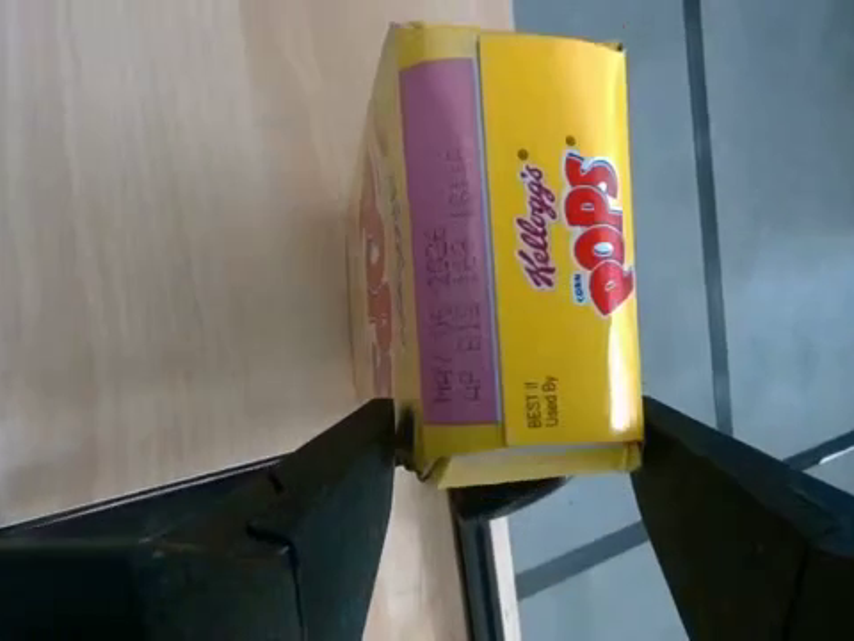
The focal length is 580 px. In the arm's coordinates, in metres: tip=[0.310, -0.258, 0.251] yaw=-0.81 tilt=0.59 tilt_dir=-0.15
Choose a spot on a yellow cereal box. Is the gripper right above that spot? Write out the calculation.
Yellow cereal box: pixel (493, 301)
Spot straight below the gripper: (519, 418)
Gap right in the picture ≈ -0.017 m
Gap up in the picture ≈ 0.022 m
Picture right, in the arm's axes = (cos(yaw), sin(yaw)) = (cos(-0.81), sin(-0.81)) = (0.689, -0.724)
Picture up, in the arm's axes = (-sin(yaw), cos(yaw)) = (0.724, 0.689)
Move = gap right * picture right + gap up * picture up = -0.017 * (0.689, -0.724) + 0.022 * (0.724, 0.689) = (0.004, 0.027) m
Target = tip + move = (0.310, -0.258) + (0.004, 0.027) = (0.314, -0.231) m
Length of the move = sqrt(0.004^2 + 0.027^2) = 0.027 m
Lined up (within 0.02 m)? 0.027 >= 0.02, so no
